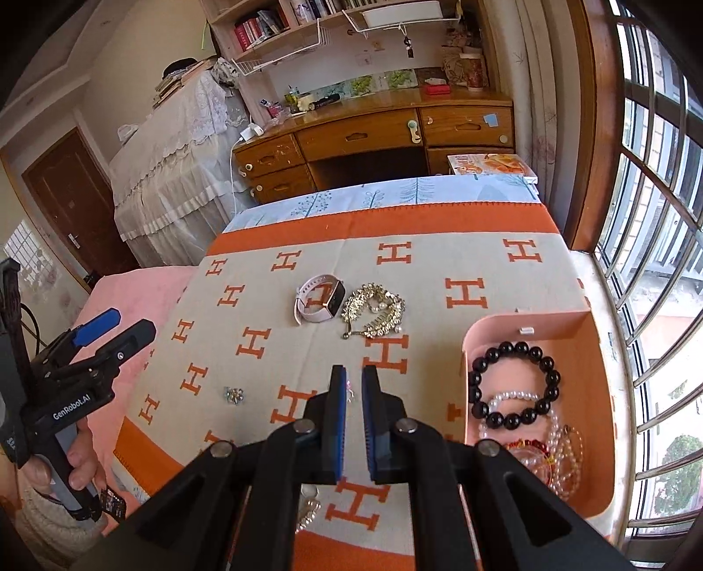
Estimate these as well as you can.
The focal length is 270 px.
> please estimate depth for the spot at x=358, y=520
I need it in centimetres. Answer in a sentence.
It's roughly 17.2cm from the lens.
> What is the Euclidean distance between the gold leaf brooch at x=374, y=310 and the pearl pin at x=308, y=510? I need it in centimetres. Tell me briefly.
About 22.1cm, straight-line.
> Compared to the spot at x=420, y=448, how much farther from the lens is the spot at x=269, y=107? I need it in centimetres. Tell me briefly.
Just about 106.4cm.
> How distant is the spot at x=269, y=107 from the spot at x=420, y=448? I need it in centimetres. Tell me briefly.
Looks like 159.8cm.
